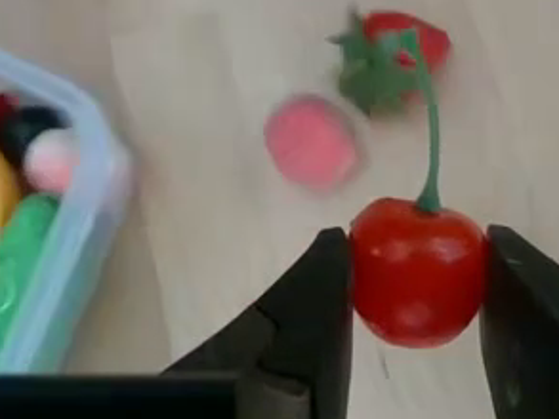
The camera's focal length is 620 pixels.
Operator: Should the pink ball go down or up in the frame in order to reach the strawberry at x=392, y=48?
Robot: up
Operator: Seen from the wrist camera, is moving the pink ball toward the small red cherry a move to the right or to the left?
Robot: right
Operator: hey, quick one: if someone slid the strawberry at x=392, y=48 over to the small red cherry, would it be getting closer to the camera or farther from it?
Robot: closer
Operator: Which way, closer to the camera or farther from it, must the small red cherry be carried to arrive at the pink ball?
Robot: farther
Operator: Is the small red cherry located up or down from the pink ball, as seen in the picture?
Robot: down
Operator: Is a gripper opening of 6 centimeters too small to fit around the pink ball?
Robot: nope
